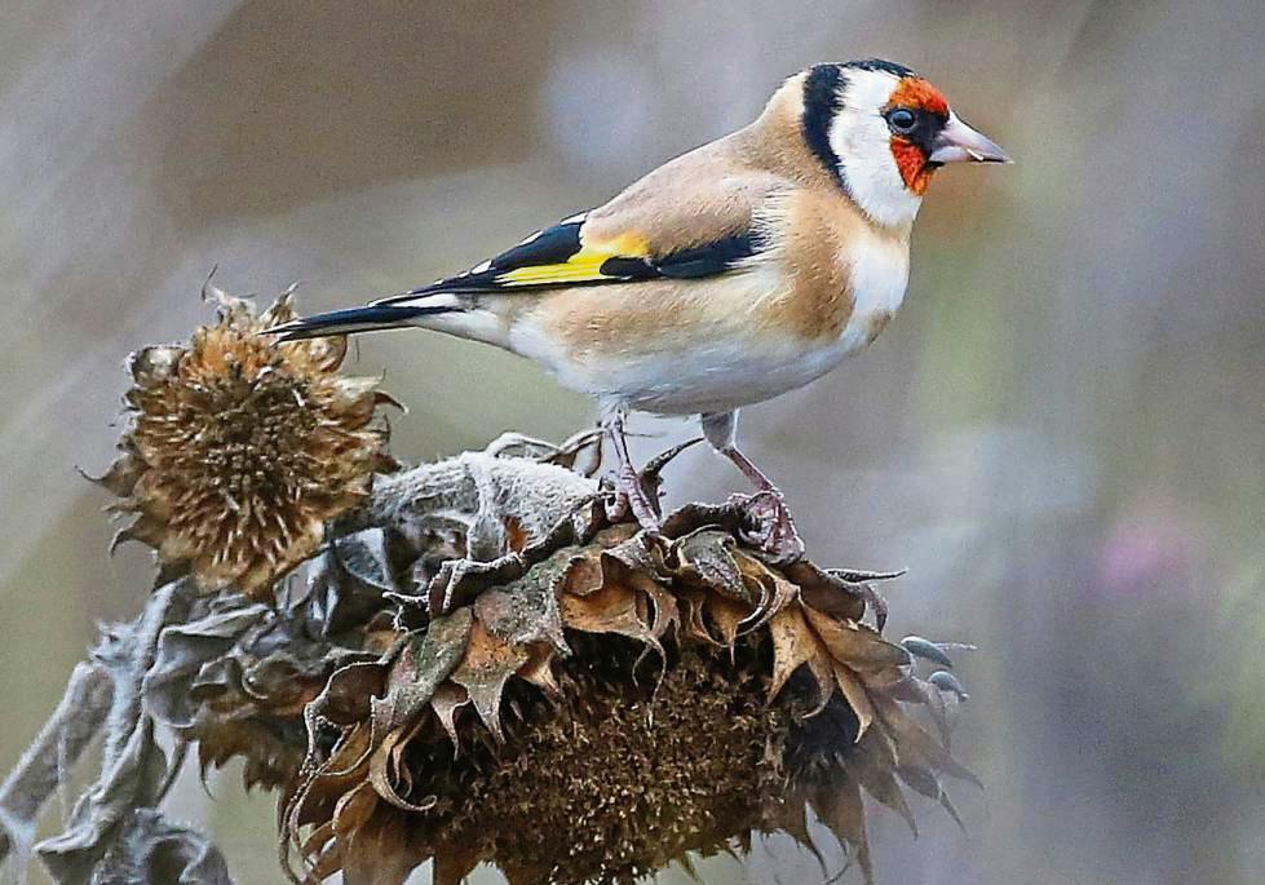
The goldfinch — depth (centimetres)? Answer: 43.7 centimeters
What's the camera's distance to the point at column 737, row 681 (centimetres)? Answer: 39.0 centimeters
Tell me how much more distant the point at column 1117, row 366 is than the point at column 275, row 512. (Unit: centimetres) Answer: 9.8 centimeters
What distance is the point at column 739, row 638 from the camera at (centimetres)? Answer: 38.8 centimeters
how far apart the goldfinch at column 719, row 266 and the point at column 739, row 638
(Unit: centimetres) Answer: 7.4 centimeters
